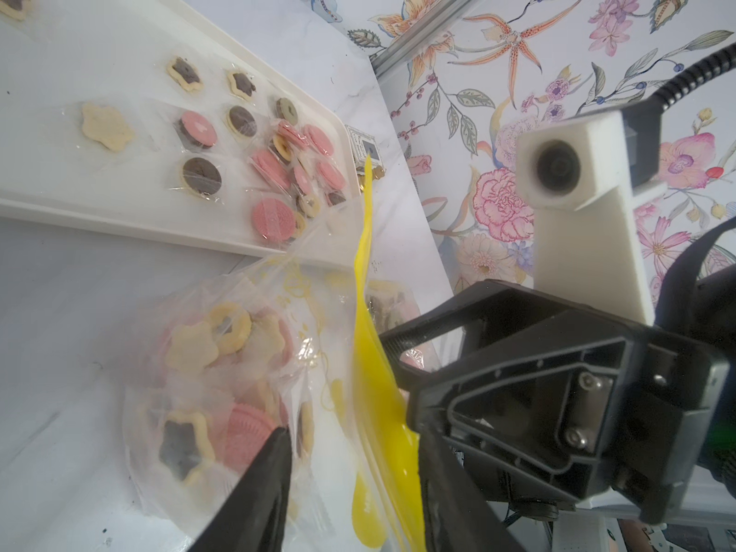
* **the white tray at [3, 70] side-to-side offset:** Left 8 inches.
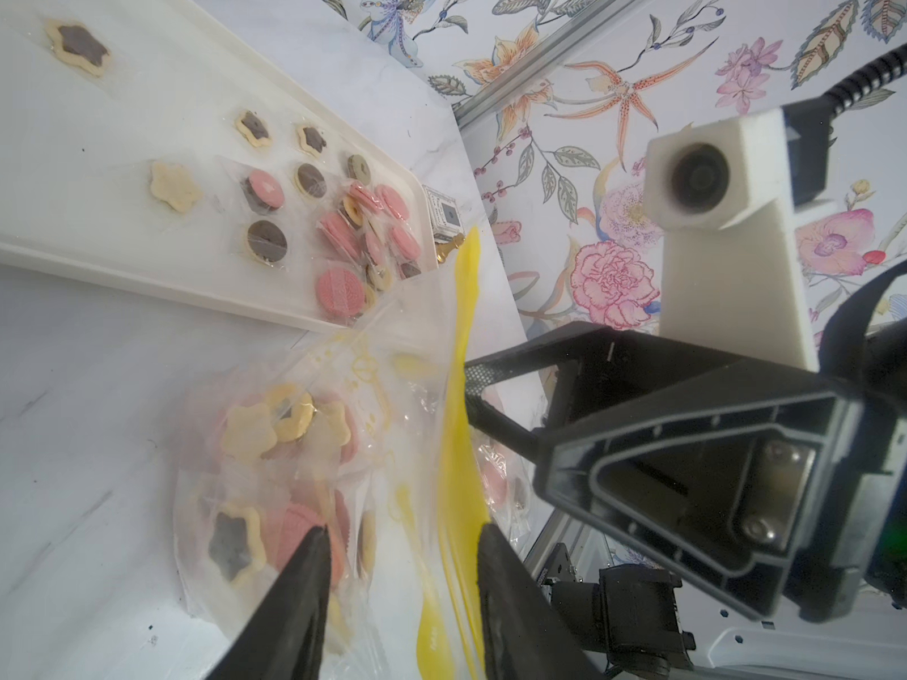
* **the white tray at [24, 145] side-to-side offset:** Left 8 inches.
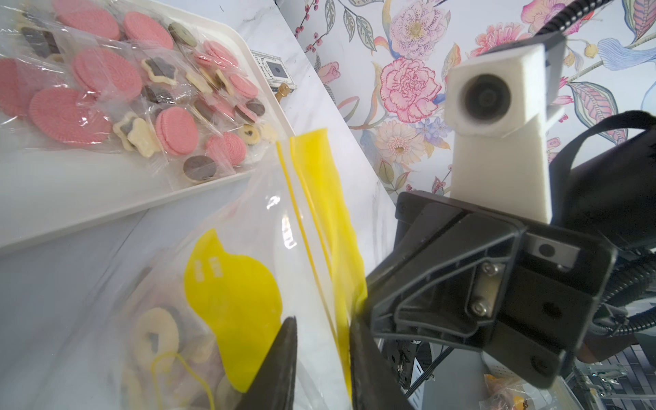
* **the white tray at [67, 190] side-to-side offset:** Left 8 inches.
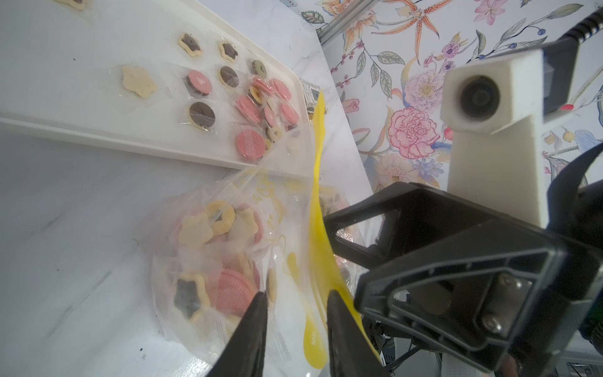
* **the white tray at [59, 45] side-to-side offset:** Left 8 inches.
